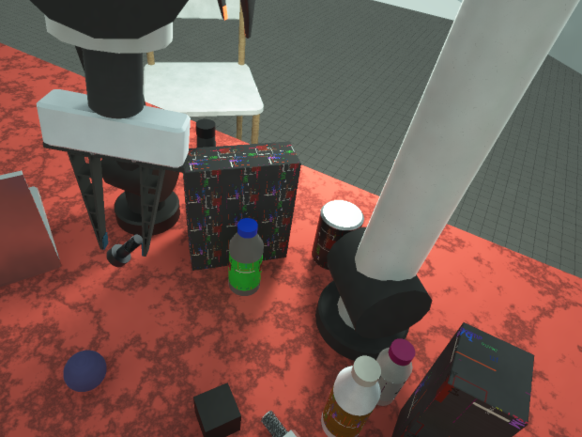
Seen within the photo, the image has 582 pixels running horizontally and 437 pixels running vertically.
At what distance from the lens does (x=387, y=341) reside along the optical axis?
2.000 feet

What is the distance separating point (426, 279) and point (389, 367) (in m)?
0.276

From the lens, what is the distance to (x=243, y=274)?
2.111 ft

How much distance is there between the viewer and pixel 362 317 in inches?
21.17

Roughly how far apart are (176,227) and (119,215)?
0.104m

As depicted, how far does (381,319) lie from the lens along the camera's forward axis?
0.557 meters

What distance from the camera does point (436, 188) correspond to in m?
0.436

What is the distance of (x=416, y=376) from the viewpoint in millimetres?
613

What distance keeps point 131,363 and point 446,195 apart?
0.471m

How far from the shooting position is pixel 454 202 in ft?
1.492

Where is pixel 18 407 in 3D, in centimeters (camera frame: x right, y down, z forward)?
(-34.9, 24.1, 51.4)

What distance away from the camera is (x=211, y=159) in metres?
0.595

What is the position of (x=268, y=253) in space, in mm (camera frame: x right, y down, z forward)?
(-41, 62, 731)

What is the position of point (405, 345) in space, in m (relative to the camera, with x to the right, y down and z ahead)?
(0.144, 0.159, 0.519)

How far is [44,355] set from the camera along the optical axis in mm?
567
